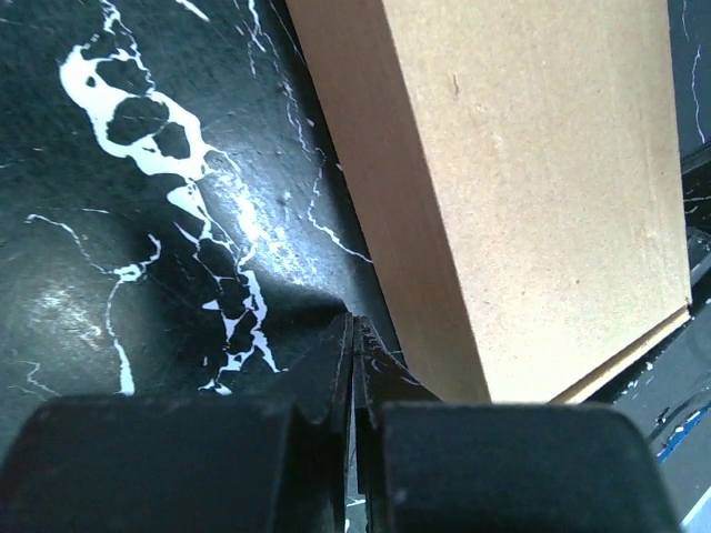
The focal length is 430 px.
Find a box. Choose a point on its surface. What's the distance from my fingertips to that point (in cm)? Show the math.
Where the fingertips would meet: pixel (351, 326), depth: about 14.9 cm
Box: pixel (504, 130), depth: about 10.8 cm
Forward = object depth - fingertip depth = 10.8 - 14.9 = -4.1 cm
Right of the fingertips: about 3.9 cm
Down from the fingertips: about -5.4 cm
Distance = sqrt(forward^2 + right^2 + down^2) = sqrt((-4.1)^2 + 3.9^2 + (-5.4)^2) = 7.8 cm
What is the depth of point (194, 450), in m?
0.03
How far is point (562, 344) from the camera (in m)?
0.13
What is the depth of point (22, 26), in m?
0.11
